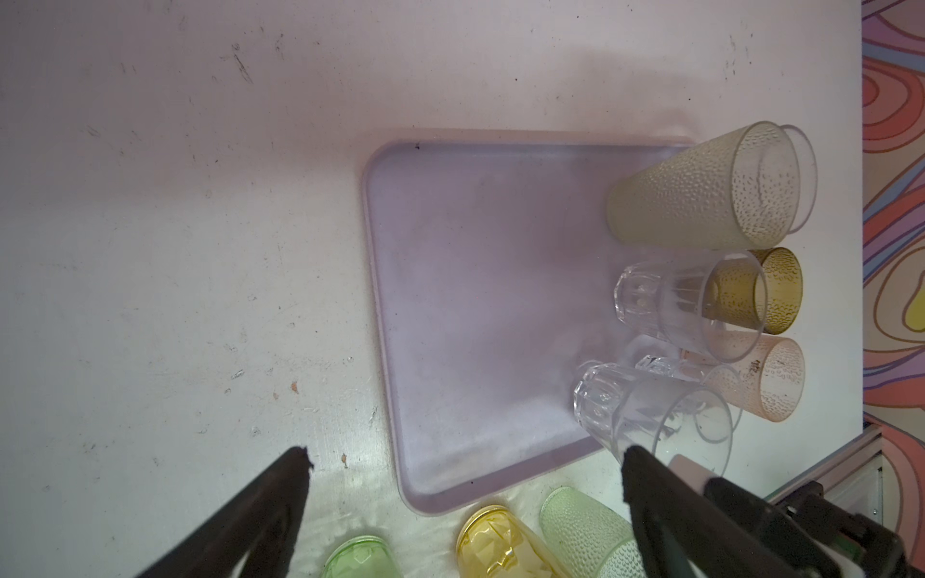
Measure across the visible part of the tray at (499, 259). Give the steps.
True span ≈ 27.3 cm
Edges: (517, 482), (522, 144)
Span in pixels = √((522 − 517)² + (482 − 144)²) = 338 px
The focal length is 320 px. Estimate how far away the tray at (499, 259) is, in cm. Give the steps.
Depth = focal length × true span ÷ span in pixels = 320 × 27.3 ÷ 338 = 25.8 cm
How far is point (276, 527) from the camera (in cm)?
8.2
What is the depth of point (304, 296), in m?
0.222
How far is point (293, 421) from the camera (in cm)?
22.4
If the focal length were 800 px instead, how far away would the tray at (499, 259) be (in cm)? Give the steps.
Depth = focal length × true span ÷ span in pixels = 800 × 27.3 ÷ 338 = 64.6 cm
